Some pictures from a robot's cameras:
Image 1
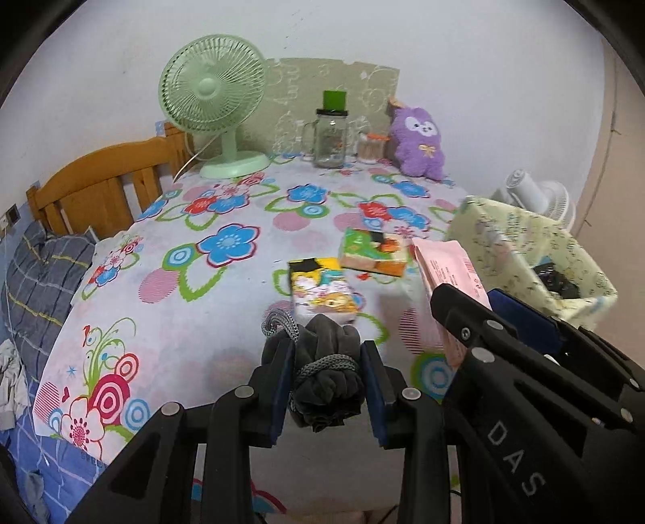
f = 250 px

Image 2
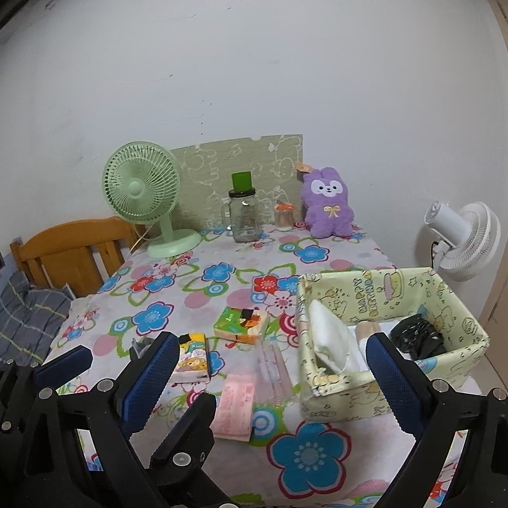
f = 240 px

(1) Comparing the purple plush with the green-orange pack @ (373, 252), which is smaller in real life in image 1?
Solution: green-orange pack
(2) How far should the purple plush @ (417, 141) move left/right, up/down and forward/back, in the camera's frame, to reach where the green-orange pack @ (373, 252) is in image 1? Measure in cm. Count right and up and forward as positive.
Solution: [-17.5, -31.4, -24.2]
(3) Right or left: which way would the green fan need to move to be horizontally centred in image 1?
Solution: right
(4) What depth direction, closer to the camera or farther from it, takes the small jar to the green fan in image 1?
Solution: closer
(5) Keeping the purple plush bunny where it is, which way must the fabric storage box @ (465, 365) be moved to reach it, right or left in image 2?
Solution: left
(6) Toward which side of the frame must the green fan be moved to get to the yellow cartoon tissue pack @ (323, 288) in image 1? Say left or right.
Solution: right
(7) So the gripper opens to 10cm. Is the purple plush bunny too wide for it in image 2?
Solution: yes
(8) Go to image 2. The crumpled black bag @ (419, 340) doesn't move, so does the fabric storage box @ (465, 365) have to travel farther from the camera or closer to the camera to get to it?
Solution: farther
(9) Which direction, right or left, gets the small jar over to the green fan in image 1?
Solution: left
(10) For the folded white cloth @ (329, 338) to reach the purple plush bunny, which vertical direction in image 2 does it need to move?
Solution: up
